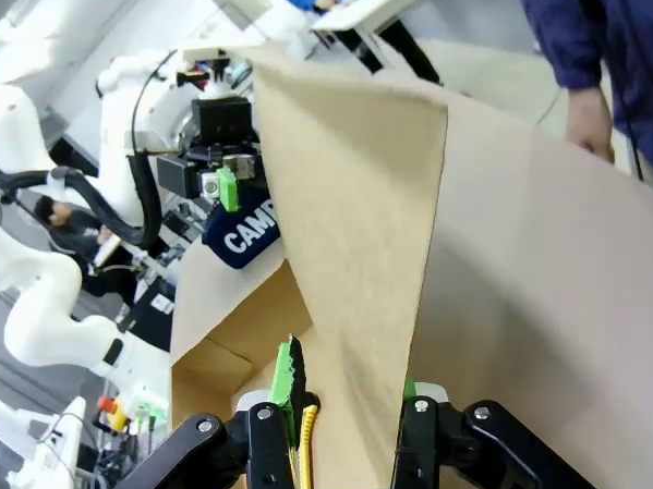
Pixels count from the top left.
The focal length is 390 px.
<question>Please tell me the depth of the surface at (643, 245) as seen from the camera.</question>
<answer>8.9 inches</answer>
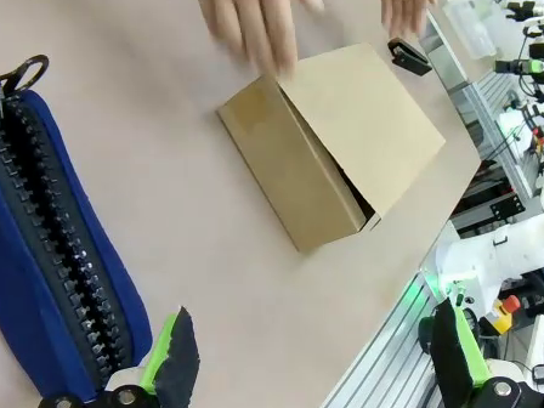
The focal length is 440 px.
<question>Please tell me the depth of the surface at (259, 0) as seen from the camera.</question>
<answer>13.3 inches</answer>
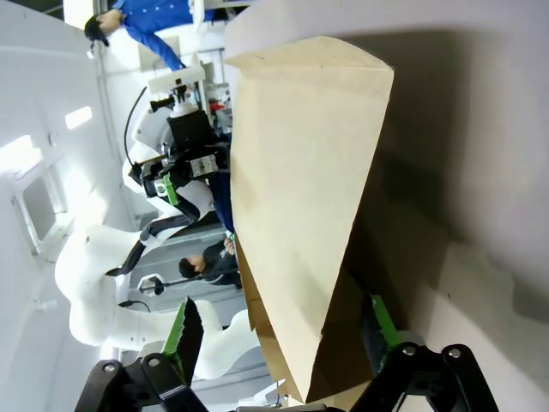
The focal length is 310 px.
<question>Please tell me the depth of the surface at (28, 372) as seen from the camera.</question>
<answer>61.6 inches</answer>
